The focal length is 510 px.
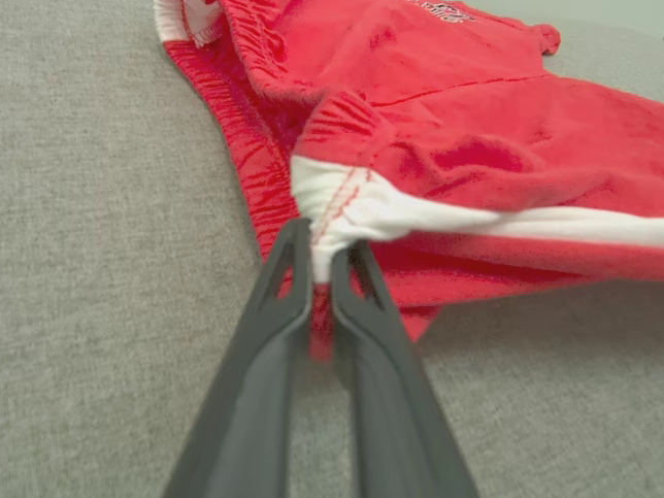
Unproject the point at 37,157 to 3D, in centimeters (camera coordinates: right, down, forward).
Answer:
(-9.5, -3.0, 15.5)

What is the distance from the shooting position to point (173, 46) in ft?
0.685

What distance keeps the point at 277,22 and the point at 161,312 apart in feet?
0.480

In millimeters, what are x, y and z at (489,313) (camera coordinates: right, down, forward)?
(52, 21, 173)

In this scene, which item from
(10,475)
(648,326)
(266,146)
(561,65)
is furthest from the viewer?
(561,65)

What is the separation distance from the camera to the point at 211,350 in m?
0.134

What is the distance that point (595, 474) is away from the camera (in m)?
0.151

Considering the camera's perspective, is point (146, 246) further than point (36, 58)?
No

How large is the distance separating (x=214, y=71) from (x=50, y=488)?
160mm

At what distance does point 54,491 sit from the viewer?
104mm

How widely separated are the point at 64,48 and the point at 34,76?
2.5cm

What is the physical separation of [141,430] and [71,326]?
0.032 meters

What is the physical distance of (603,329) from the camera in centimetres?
18.7

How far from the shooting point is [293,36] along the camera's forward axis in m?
0.217

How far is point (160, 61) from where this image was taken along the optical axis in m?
0.210

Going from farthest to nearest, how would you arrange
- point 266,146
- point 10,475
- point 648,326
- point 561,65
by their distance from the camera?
point 561,65, point 648,326, point 266,146, point 10,475

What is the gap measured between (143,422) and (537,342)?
0.124 meters

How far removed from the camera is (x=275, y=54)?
0.679 feet

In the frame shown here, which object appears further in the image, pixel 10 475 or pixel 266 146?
pixel 266 146

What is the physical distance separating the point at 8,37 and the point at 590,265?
227 millimetres

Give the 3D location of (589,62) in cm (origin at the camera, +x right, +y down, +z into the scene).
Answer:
(20.2, -14.6, 39.0)

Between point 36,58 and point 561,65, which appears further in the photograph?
point 561,65

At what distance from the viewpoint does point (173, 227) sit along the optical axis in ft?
0.506
